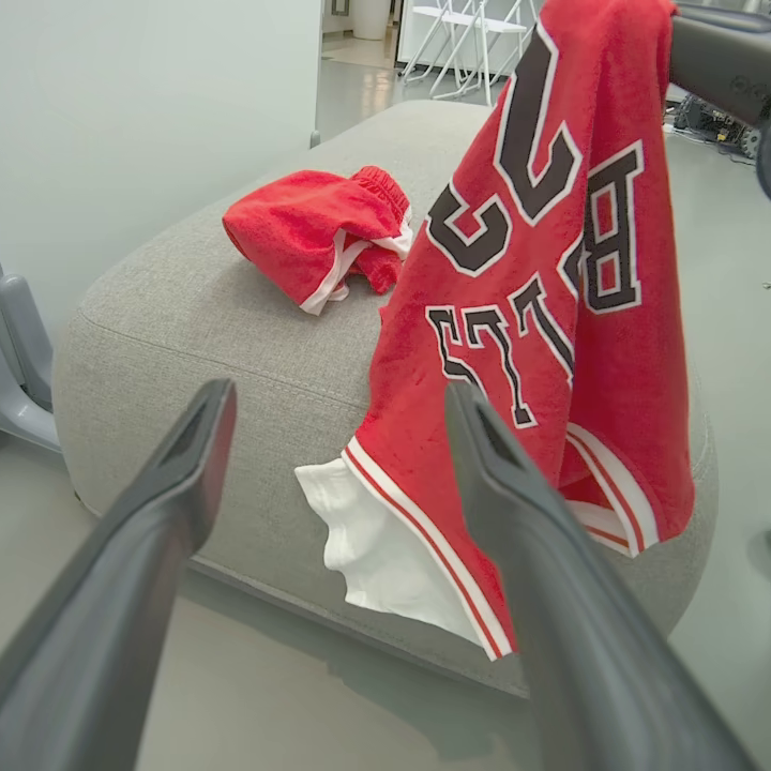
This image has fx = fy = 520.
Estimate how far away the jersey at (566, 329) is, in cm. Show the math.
Real size ~ 14.2 cm
Endpoints: (409, 250), (689, 392)
Apparent size = sqrt((689 - 409)**2 + (392 - 250)**2) = 314 px
Depth = focal length * real size / apparent size = 520 * 14.2 / 314 = 23.5 cm
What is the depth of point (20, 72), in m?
0.59
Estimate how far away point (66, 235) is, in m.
0.73
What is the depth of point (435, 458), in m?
0.30
